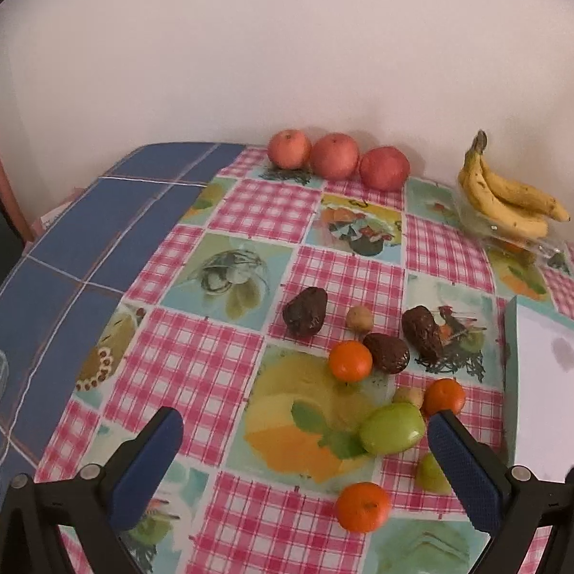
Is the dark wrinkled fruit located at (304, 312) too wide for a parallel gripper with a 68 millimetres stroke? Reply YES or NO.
NO
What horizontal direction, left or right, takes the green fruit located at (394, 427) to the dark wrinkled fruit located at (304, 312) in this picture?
left
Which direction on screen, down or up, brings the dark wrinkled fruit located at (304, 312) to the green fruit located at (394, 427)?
down
